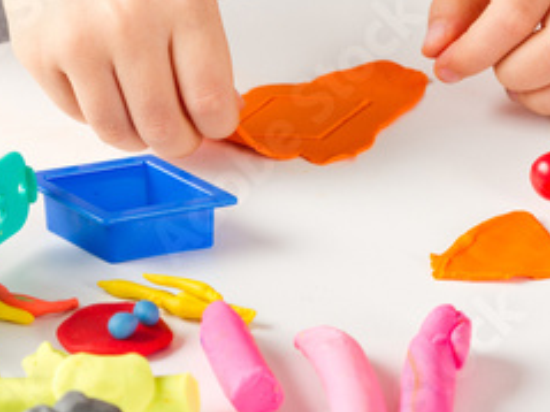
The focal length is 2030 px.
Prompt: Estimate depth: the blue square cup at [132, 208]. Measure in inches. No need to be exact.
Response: 26in

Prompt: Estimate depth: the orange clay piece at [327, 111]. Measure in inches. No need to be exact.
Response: 29in

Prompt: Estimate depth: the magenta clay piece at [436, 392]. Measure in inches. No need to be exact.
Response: 22in

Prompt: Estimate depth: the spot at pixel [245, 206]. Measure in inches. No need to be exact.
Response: 27in

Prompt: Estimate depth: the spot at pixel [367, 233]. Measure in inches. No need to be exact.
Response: 26in

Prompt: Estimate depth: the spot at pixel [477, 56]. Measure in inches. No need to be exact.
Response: 29in

